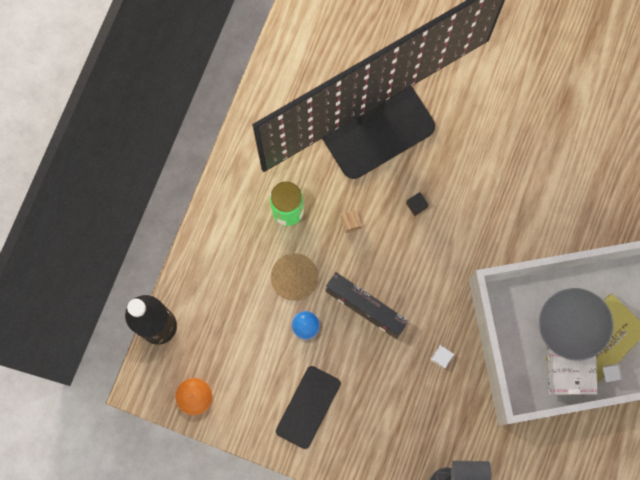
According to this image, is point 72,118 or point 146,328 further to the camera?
point 72,118

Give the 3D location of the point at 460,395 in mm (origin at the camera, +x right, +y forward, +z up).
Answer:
(282, 2419, -312)

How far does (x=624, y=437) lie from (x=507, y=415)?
28.0cm

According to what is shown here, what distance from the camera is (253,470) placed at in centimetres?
325.7

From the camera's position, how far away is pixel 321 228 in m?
2.481

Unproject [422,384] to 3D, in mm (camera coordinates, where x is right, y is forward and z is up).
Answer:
(206, 2423, -290)

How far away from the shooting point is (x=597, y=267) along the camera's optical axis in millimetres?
2463

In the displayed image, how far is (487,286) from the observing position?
2.456 meters

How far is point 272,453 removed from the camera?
2399 millimetres

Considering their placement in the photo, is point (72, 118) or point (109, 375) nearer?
point (72, 118)

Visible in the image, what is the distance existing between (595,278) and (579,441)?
331 millimetres

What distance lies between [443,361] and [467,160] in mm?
425

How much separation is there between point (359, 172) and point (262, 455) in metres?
0.608

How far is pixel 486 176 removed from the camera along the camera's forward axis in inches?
98.45

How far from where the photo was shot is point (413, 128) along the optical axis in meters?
2.509

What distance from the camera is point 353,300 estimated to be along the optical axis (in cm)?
237.3

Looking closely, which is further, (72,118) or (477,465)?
(72,118)
